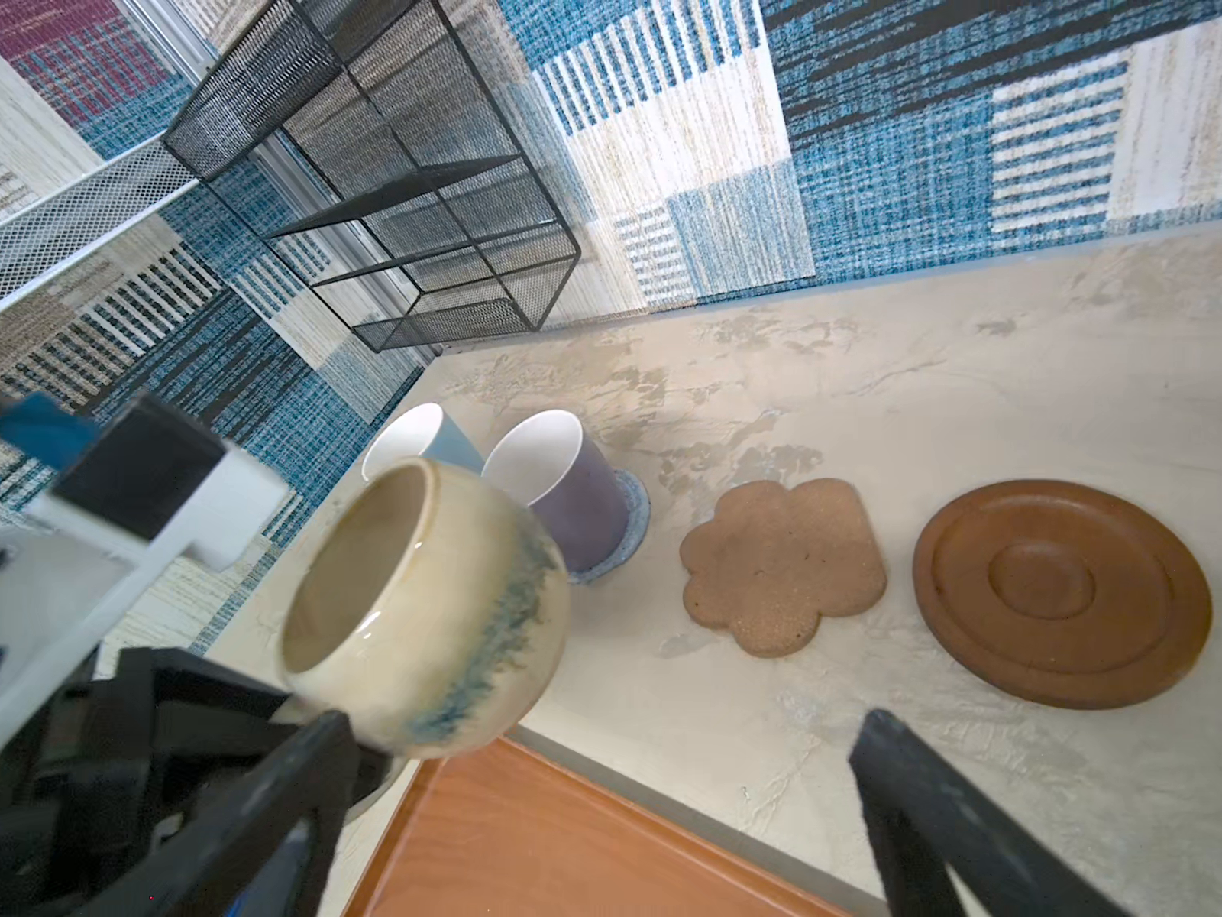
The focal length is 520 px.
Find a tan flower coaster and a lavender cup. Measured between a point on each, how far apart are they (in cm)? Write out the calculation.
Tan flower coaster: at (780, 564), depth ≈ 32.4 cm
Lavender cup: at (577, 491), depth ≈ 34.8 cm
Offset in the image plane ≈ 13.4 cm
Depth offset = 34.8 − 32.4 = 2.4 cm
Total distance = √(offset in the image plane² + depth offset²) = √(13.4² + 2.4²) = 13.6 cm
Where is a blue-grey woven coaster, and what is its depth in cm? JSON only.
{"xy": [635, 509], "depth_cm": 41.6}
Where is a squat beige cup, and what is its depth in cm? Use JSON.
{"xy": [427, 604], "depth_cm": 16.2}
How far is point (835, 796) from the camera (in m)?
0.244
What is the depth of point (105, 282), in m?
0.583
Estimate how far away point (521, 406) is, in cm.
61.0
